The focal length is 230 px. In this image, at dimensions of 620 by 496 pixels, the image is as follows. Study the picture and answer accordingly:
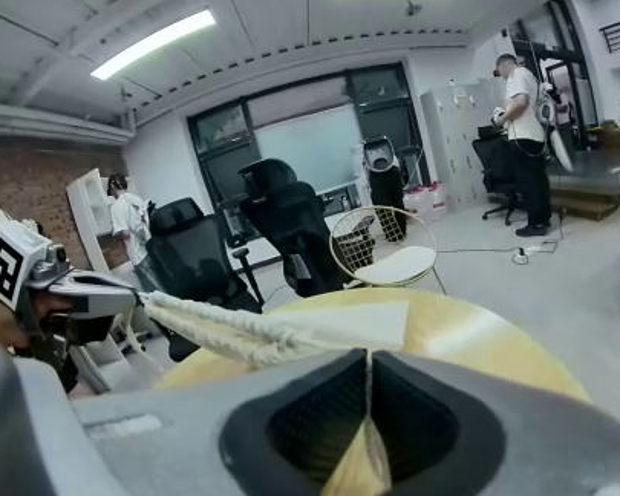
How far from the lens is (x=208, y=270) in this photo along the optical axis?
1.548 m

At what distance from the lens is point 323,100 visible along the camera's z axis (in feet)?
10.866

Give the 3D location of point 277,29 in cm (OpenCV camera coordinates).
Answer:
(-53.9, -261.4, 221.5)

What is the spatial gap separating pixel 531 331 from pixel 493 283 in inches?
20.48

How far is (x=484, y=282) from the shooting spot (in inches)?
53.05

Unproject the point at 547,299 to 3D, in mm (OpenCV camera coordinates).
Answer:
(1369, 337, 911)

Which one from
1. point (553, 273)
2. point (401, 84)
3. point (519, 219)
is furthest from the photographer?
point (401, 84)

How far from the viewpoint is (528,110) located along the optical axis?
3.979 feet

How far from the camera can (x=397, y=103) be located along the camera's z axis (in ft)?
10.692

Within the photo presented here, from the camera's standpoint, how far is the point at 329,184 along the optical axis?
12.097 ft

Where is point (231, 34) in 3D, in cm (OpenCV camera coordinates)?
(-104.7, -241.5, 211.3)

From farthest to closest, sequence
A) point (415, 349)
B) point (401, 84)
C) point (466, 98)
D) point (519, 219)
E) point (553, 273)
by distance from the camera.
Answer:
point (401, 84) → point (466, 98) → point (519, 219) → point (553, 273) → point (415, 349)

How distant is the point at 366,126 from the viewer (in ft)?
11.149

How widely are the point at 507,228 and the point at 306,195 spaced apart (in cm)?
219.6

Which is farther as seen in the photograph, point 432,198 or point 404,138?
point 404,138

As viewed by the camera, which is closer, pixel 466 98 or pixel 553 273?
pixel 553 273

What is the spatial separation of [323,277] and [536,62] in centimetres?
636.5

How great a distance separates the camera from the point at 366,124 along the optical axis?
3.391m

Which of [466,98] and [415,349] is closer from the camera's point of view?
[415,349]

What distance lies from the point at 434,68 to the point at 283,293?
13.367 feet

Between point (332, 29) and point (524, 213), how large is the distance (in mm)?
3464

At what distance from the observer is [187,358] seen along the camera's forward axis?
430 millimetres

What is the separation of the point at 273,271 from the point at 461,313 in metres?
3.242
